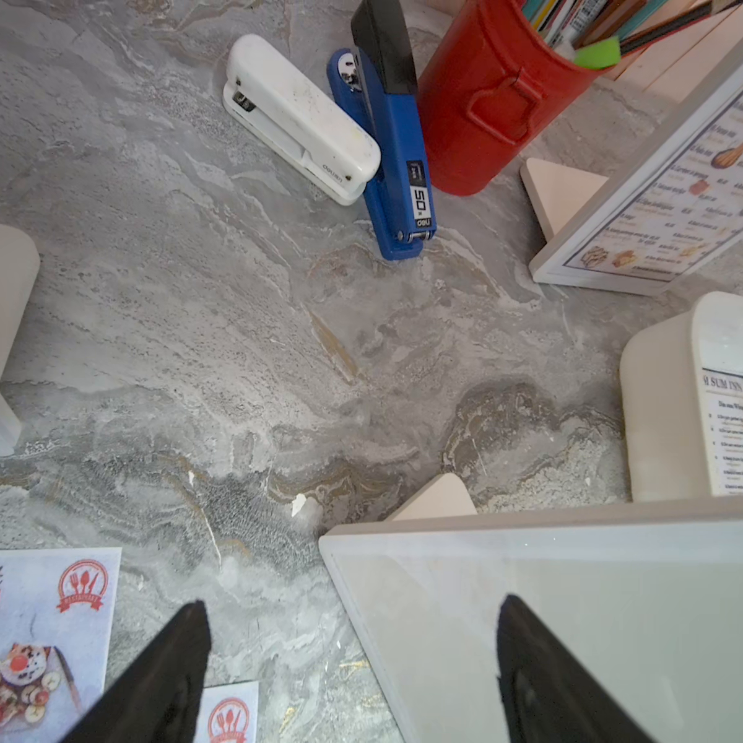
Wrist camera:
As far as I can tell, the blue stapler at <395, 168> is 0.263 m from the camera.
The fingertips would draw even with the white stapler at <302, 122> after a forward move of 0.223 m.
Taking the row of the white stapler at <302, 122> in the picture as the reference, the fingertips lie below it.
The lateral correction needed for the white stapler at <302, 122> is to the left.
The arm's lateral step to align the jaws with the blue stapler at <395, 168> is 0.028 m right.
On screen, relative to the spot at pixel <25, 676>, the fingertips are higher.
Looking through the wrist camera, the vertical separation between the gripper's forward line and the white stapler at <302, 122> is 0.104 m up.
